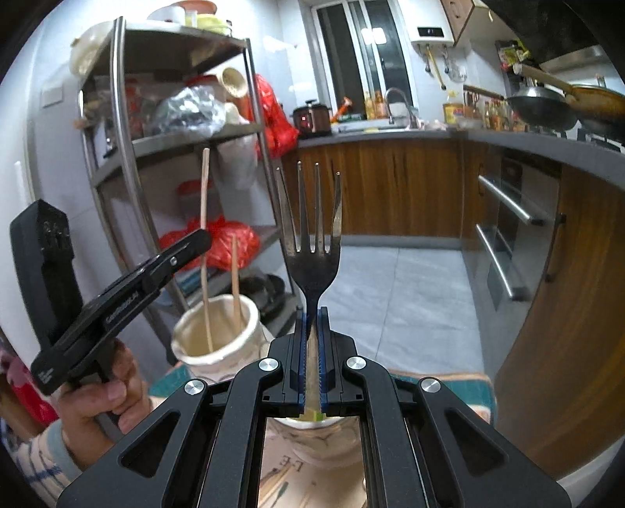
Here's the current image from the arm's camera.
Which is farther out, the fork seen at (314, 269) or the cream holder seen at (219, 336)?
The cream holder
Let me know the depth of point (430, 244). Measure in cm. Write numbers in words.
One hundred forty-eight centimetres
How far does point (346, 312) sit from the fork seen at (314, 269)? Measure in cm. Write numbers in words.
One hundred six centimetres
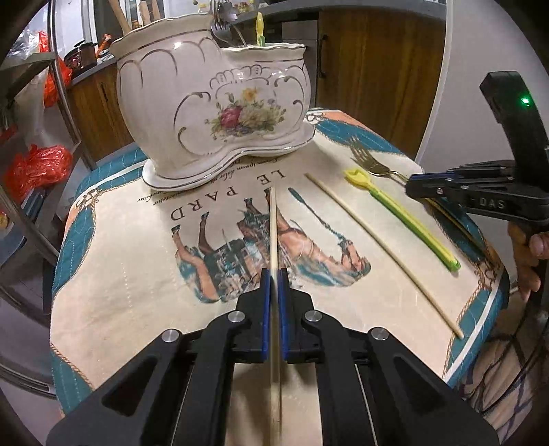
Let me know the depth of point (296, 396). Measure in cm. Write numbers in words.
Eight centimetres
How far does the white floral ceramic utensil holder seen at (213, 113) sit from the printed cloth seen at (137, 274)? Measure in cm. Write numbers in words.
Thirteen centimetres
